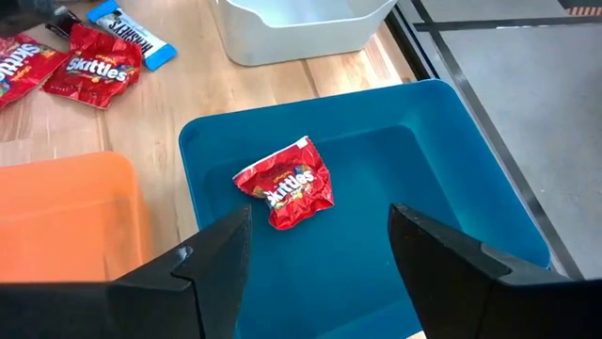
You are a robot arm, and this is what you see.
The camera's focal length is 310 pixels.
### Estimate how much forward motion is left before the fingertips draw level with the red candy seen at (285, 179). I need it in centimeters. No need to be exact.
Around 16 centimeters forward.

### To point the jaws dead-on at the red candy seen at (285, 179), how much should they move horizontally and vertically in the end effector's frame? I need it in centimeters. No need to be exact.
The gripper should go 2 centimeters left and 5 centimeters down.

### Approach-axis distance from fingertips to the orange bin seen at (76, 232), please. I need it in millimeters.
Roughly 108 millimeters.

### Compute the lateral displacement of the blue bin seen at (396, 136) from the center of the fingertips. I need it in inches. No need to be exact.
4 inches right, roughly.

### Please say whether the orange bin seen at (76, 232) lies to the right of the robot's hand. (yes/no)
no

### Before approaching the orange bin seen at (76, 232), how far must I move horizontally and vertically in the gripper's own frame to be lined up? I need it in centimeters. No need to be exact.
Go 19 centimeters left and 7 centimeters down.

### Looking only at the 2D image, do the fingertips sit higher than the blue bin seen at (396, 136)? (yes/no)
No.

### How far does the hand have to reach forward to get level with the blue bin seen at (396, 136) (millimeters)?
232 millimeters more.

